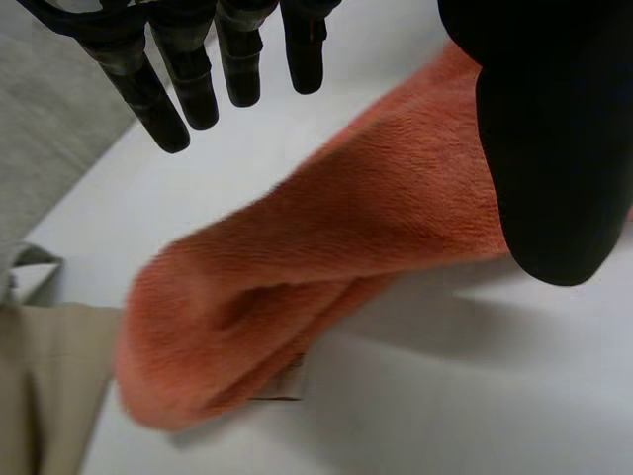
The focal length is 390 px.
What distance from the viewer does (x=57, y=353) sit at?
0.21 m

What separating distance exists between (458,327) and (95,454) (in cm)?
17.6

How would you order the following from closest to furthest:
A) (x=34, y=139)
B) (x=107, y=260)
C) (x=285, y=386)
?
(x=285, y=386), (x=107, y=260), (x=34, y=139)

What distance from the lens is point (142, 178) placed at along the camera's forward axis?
0.41m

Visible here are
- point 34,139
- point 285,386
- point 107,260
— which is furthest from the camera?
point 34,139

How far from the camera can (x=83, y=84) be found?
518mm

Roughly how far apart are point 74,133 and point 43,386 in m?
0.42

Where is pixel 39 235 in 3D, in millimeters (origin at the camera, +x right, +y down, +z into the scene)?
(-326, -7, 450)

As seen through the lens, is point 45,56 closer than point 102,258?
No

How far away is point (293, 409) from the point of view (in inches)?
6.34

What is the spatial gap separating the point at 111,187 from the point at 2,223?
156 millimetres

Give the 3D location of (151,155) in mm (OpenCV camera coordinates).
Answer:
(-190, -98, 444)

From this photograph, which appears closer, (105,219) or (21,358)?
(21,358)

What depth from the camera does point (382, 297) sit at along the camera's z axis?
17.9cm

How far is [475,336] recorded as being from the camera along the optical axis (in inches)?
6.05

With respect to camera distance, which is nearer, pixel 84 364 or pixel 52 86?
pixel 84 364

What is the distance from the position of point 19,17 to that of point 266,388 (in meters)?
0.55

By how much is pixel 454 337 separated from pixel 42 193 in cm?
53.9

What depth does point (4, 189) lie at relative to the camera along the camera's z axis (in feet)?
1.52

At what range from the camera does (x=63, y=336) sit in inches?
8.50

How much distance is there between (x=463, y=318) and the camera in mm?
160

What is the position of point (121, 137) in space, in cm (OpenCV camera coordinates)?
(-28.1, -14.9, 55.2)

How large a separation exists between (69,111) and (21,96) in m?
0.05
